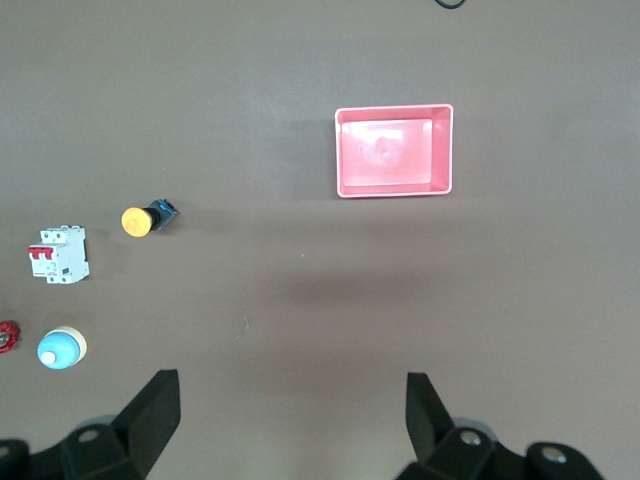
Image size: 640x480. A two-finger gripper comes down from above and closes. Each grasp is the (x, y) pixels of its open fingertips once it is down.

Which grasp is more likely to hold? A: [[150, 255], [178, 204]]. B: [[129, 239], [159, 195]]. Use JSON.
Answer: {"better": "B", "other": "slips"}

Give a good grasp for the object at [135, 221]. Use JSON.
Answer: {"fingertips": [[140, 198], [155, 239]]}

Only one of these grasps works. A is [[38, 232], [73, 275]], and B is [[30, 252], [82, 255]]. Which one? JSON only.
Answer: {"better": "B", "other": "slips"}

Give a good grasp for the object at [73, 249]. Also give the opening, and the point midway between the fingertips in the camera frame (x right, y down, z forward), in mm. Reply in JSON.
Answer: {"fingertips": [[54, 224], [57, 286]], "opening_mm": 90, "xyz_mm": [-379, 20, 545]}

